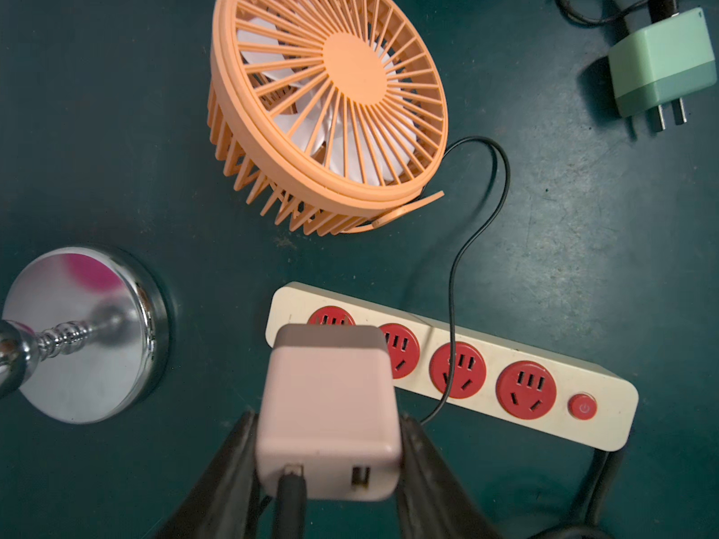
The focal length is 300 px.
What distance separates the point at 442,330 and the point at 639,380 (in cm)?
15.0

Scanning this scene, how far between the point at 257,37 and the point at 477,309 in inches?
8.51

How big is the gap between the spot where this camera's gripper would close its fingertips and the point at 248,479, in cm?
2.7

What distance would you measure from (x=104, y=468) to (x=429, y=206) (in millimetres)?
363

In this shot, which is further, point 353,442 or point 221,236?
point 221,236

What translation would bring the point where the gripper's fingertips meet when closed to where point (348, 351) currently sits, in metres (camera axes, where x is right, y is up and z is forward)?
(0.005, 0.023, 0.004)

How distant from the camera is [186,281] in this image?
24.8 centimetres

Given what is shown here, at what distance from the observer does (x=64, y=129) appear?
0.789ft

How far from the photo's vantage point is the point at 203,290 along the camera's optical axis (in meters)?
0.248

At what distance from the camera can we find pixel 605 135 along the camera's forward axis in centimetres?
23.3

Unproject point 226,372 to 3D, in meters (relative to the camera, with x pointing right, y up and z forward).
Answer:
(-0.115, -0.083, 0.252)

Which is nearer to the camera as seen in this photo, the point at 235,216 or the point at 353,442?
the point at 353,442

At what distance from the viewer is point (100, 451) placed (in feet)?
0.853

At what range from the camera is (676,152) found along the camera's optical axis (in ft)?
0.765

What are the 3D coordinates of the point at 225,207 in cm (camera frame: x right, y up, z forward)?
(-11.3, 4.9, 24.3)

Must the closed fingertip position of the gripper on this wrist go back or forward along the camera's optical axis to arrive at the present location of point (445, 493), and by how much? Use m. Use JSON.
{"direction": "back", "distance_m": 0.029}

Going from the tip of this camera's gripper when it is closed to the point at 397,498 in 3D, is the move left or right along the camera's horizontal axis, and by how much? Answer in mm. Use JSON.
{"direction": "right", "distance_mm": 21}

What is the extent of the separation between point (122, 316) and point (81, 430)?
12.5 centimetres

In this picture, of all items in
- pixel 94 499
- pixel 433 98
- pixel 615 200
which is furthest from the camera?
pixel 94 499

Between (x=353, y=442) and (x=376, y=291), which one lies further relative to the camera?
(x=376, y=291)

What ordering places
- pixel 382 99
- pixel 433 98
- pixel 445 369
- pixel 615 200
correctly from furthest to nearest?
1. pixel 615 200
2. pixel 445 369
3. pixel 433 98
4. pixel 382 99

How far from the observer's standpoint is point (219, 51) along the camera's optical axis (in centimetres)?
11.7

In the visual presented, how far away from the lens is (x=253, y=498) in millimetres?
82

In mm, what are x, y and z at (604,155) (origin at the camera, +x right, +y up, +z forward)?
(174, 77, 234)

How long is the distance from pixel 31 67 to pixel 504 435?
1.626 feet

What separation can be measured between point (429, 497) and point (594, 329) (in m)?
0.234

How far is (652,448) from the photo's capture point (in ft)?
0.801
